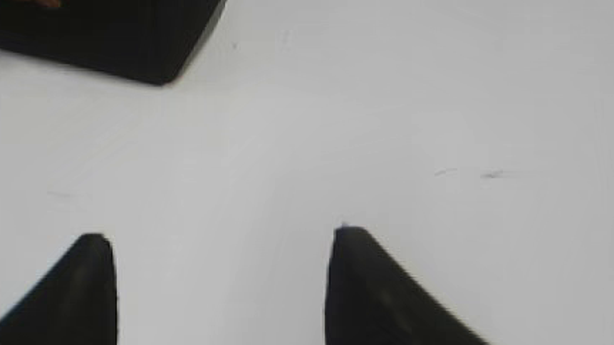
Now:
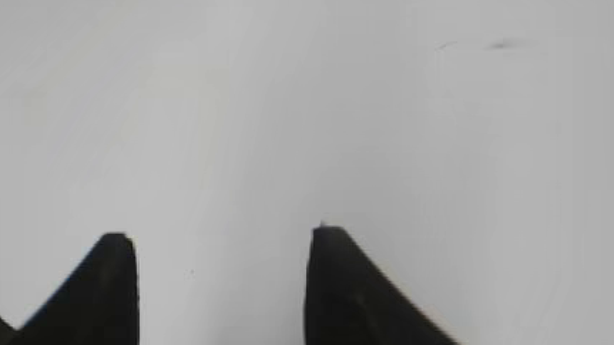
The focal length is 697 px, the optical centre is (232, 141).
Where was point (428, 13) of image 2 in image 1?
[426, 144]
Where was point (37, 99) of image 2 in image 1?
[65, 201]
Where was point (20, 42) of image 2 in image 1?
[55, 151]
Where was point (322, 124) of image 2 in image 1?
[328, 237]
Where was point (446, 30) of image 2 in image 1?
[443, 160]
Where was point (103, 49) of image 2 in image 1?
[129, 160]
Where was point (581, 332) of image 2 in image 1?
out of view
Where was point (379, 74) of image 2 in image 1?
[382, 195]
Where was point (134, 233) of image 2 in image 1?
[146, 330]
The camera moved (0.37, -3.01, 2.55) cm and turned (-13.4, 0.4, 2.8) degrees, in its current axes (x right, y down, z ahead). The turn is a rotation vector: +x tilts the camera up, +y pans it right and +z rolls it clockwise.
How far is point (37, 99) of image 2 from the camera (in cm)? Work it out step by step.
Same point in image 1: (65, 201)
Lens distortion: small
With the camera's turn undone = (65, 201) rotated by (13.4, -0.4, -2.8) degrees = (58, 45)
Parallax in y = 45 - 99 = -54 px
Pixels from centre = 45 - 141 = -96 px
Depth = (focal length * move down - pixels from centre * move ahead) / parallax = (697 * (-3.01) - (-96) * 2.55) / (-54) = (-2097.97 - (-244.8)) / (-54) = -1853.17 / (-54) = 34.3 cm
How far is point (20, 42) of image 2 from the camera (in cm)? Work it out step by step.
Same point in image 1: (55, 151)
Lens distortion: small
With the camera's turn undone = (55, 151) rotated by (13.4, -0.4, -2.8) degrees = (42, -5)
Parallax in y = -5 - 42 = -47 px
Pixels from centre = -5 - 141 = -146 px
Depth = (focal length * move down - pixels from centre * move ahead) / parallax = (697 * (-3.01) - (-146) * 2.55) / (-47) = (-2097.97 - (-372.3)) / (-47) = -1725.67 / (-47) = 36.7 cm
